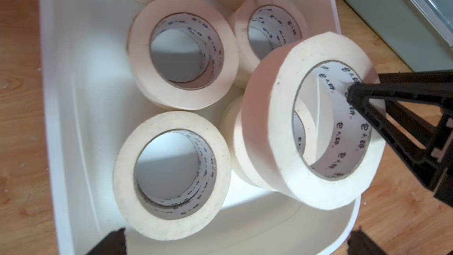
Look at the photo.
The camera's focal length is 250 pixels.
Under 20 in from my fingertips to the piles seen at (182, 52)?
Yep

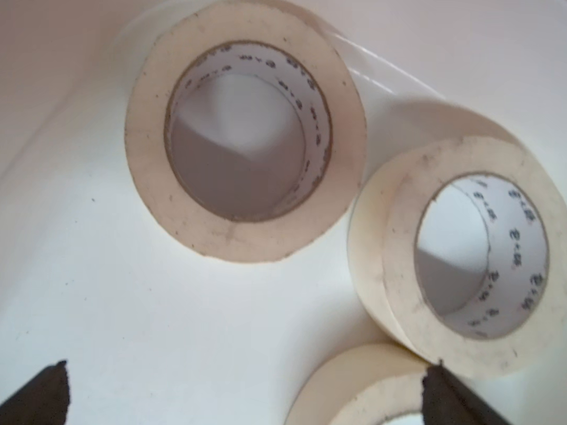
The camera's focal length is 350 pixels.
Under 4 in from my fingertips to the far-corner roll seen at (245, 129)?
Nope

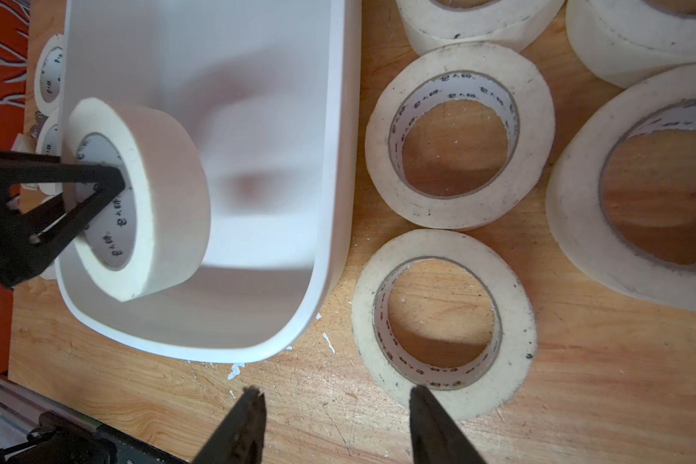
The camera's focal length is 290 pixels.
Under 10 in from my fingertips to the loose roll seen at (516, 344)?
Yep

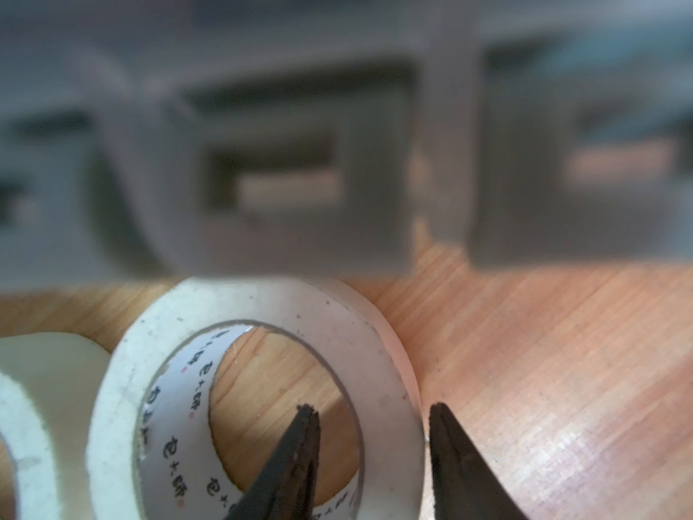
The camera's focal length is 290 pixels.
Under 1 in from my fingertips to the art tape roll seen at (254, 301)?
Nope

